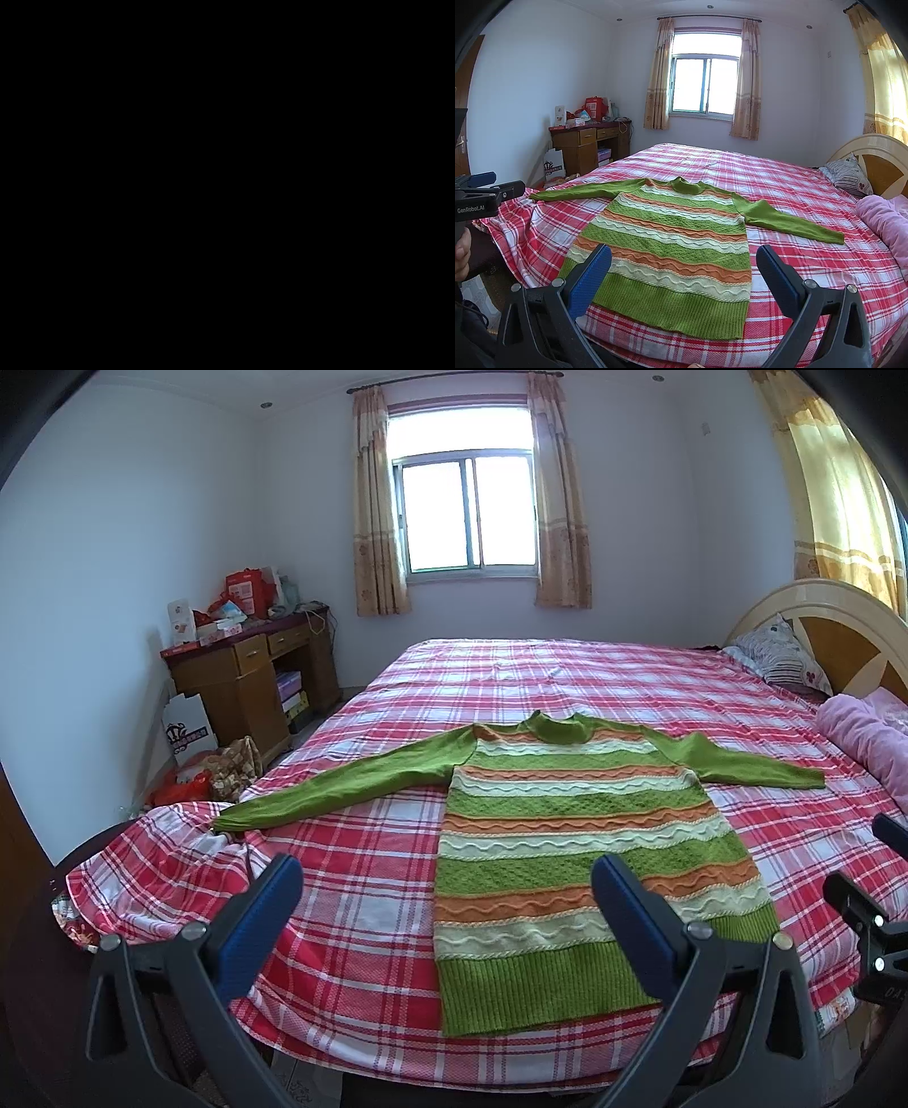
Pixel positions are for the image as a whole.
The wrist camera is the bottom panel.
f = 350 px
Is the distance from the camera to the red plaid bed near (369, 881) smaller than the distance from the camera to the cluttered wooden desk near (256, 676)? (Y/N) Y
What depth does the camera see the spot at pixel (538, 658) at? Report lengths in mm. 1197 millimetres
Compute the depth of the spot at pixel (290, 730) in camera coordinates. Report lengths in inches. 81.2 inches
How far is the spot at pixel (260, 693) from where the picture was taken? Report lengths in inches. 64.9 inches
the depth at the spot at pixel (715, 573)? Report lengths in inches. 65.6 inches
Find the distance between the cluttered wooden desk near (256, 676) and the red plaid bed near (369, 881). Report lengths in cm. 162.3 centimetres
